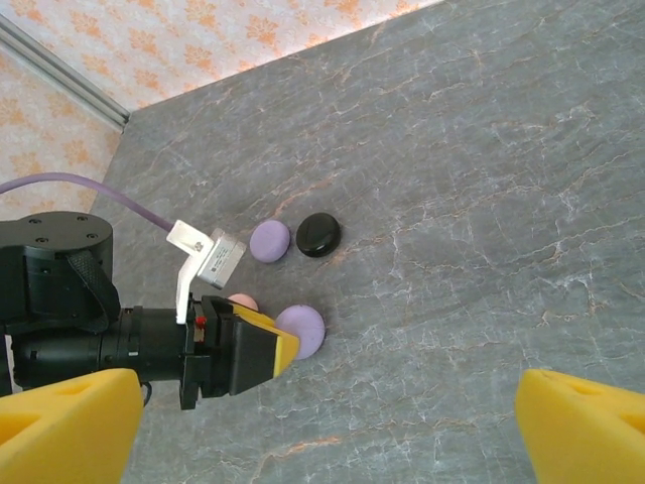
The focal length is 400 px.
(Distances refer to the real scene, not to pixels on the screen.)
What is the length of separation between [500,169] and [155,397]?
1.445ft

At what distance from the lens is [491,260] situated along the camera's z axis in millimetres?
328

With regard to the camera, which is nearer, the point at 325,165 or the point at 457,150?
the point at 457,150

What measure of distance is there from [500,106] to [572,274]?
0.600ft

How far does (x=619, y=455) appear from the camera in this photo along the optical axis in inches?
2.45

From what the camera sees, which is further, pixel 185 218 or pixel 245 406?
pixel 185 218

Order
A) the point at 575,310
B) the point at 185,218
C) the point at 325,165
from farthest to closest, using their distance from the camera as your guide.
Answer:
the point at 185,218, the point at 325,165, the point at 575,310

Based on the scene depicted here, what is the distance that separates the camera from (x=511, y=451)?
0.268 m

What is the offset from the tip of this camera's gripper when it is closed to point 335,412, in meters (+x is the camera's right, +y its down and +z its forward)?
(0.007, 0.115, 0.246)

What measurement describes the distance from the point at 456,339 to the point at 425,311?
0.034 meters

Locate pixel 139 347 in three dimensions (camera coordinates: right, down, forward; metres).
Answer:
(-0.132, 0.077, 0.276)

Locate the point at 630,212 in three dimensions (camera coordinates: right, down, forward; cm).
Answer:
(22.8, -2.0, 29.2)

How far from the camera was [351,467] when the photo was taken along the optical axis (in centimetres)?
31.4

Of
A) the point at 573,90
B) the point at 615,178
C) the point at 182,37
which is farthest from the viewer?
the point at 182,37

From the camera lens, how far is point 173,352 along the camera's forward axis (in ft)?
0.937

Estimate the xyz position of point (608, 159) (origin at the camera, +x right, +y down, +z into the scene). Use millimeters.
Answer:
(228, -64, 315)

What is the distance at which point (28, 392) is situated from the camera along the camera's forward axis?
77mm

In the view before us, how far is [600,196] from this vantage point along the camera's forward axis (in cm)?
30.7

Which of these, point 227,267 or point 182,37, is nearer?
point 227,267

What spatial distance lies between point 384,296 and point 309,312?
7.1 centimetres

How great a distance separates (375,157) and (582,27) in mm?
232

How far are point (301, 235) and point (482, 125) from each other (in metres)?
0.212

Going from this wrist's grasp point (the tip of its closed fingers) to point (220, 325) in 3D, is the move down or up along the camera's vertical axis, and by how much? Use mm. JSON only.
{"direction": "down", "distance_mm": 32}

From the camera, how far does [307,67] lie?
571 millimetres

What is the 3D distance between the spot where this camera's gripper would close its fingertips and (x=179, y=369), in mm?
232

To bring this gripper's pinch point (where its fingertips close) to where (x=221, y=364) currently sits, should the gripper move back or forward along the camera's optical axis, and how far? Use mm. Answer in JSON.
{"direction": "forward", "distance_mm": 209}

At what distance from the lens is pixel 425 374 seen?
0.316 m
